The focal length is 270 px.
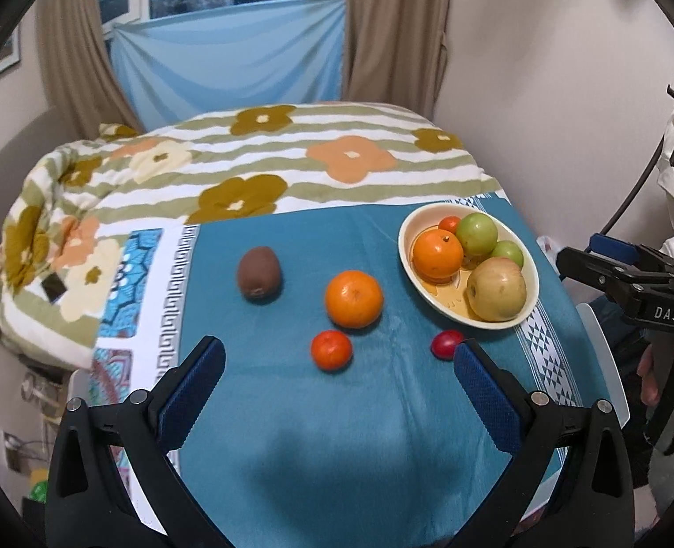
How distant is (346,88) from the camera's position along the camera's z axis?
47.92 inches

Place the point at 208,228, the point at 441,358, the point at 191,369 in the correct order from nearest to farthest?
the point at 191,369 → the point at 441,358 → the point at 208,228

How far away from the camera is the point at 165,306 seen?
0.276 metres

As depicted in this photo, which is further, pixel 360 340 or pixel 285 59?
pixel 285 59

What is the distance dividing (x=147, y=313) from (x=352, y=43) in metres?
1.433

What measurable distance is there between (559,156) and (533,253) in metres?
0.603

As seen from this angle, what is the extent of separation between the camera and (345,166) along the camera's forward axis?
0.779 m

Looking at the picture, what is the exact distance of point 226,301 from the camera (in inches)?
11.38

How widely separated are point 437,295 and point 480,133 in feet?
3.452

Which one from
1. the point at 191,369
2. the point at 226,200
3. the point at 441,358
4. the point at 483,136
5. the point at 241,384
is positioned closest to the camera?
the point at 191,369

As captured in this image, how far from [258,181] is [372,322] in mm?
587

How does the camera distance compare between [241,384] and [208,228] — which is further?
[208,228]

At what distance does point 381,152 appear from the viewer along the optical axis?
2.778 ft

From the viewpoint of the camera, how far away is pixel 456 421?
218mm

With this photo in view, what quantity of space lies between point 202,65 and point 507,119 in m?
1.470

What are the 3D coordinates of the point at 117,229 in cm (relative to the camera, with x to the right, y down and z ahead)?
(-65.3, -12.2, 60.4)

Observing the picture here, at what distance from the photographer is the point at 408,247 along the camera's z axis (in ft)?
1.053

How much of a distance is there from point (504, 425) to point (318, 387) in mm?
199

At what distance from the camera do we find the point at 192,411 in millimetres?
75

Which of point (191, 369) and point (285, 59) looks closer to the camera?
point (191, 369)

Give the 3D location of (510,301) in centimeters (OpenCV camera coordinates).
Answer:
(17.1, 2.9, 23.0)

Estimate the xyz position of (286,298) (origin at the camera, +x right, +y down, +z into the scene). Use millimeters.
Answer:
(-55, 27, 296)

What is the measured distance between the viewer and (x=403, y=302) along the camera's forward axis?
0.298 meters
